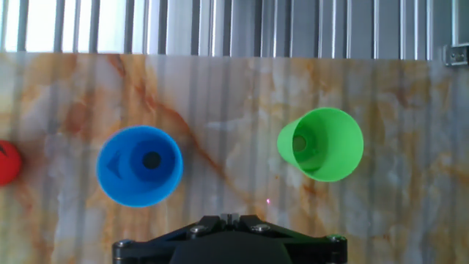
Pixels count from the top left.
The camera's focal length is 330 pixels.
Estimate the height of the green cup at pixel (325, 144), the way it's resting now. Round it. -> I'd say 3 inches.
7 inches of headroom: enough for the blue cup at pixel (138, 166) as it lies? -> yep
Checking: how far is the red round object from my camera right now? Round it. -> 14 inches or so.
